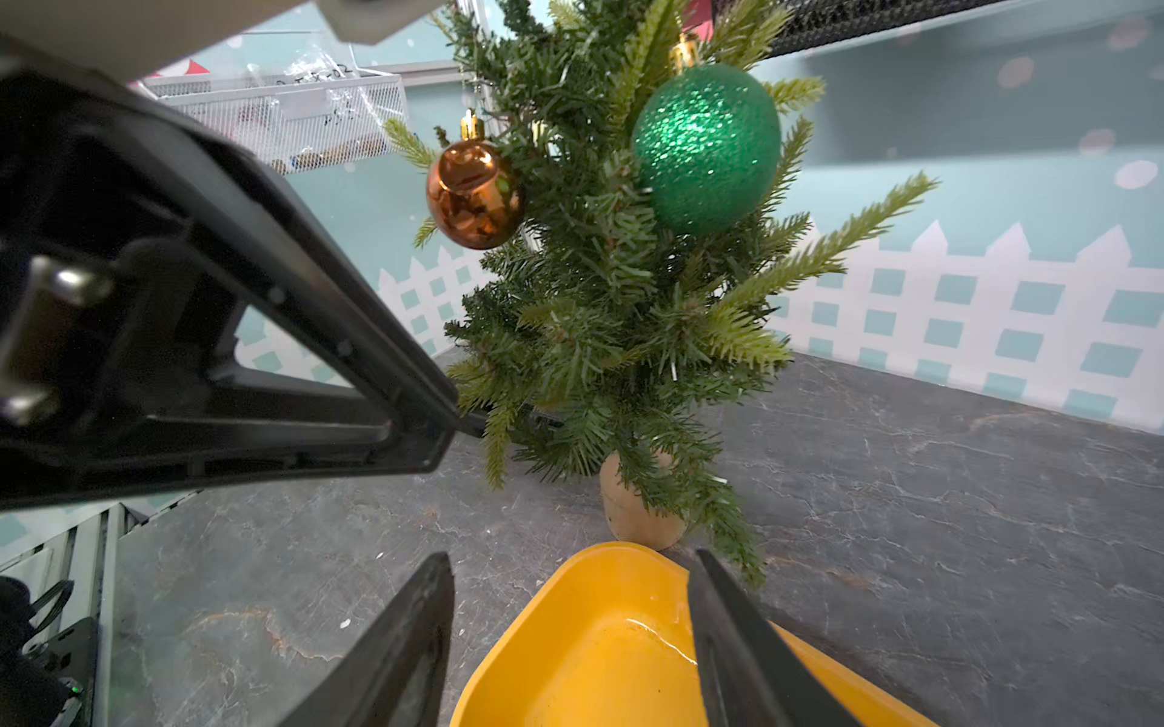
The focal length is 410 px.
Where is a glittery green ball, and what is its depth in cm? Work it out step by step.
Pixel: (709, 119)
Endpoints: (640, 162), (780, 133)
Apparent size = √((780 − 640)² + (162 − 133)²) = 143 px
True size ≈ 5.2 cm
Depth = focal length × true size ÷ apparent size = 410 × 5.2 ÷ 143 = 14.9 cm
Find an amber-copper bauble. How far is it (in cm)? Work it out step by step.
Pixel: (474, 195)
Endpoints: (431, 214), (514, 177)
Apparent size = √((514 − 431)² + (214 − 177)²) = 91 px
True size ≈ 4.2 cm
Depth = focal length × true size ÷ apparent size = 410 × 4.2 ÷ 91 = 18.9 cm
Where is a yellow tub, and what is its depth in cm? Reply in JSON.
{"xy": [592, 660], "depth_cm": 28.8}
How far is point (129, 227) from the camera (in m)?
0.07
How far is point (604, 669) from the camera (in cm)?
28.3
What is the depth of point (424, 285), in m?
0.78
